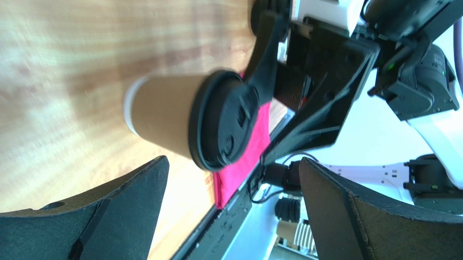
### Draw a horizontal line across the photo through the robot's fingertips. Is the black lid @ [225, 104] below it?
No.

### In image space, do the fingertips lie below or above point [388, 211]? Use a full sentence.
The fingertips appear above point [388, 211] in the photo.

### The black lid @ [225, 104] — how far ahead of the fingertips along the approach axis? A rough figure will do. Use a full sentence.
In the gripper's forward direction, the gap from the tips to the black lid @ [225, 104] measures 5 centimeters.

